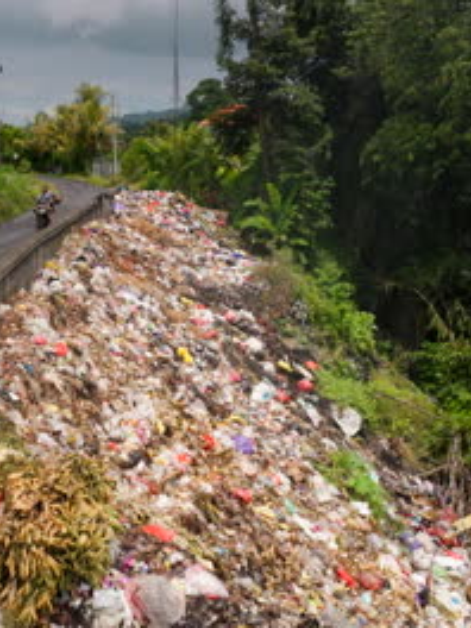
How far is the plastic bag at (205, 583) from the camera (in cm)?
482.0
